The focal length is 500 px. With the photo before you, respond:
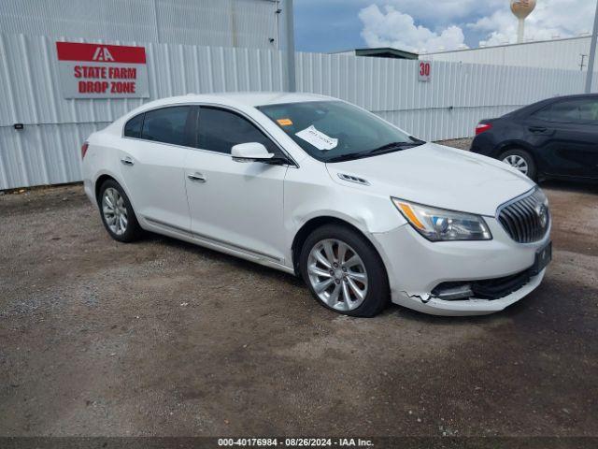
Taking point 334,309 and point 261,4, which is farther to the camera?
point 261,4

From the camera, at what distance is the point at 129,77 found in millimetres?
8914

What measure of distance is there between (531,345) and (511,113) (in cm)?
586

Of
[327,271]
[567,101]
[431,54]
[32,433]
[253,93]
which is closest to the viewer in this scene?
[32,433]

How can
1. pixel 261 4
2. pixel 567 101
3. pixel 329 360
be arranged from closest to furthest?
pixel 329 360, pixel 567 101, pixel 261 4

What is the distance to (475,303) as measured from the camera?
3332mm

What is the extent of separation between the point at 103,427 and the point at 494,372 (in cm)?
221

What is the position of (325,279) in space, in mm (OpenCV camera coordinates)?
(199, 409, 3756)

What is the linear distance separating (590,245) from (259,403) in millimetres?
4194

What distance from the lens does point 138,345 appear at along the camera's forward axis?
3402 mm

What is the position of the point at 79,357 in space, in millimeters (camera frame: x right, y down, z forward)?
(-1425, 866, 3268)

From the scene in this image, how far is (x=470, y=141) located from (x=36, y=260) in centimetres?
1265

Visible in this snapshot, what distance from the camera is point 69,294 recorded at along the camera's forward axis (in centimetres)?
429

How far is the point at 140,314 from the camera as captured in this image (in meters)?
3.87

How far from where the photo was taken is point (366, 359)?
313 cm

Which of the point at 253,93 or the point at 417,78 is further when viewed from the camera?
the point at 417,78

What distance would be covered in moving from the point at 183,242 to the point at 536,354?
149 inches

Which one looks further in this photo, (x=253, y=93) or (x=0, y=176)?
(x=0, y=176)

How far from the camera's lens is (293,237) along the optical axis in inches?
150

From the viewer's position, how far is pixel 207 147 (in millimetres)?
4445

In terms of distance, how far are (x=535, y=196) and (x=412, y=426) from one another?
7.04ft

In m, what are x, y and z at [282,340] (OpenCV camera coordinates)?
(-0.11, 0.78, 3.41)

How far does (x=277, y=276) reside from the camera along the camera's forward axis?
4.54m
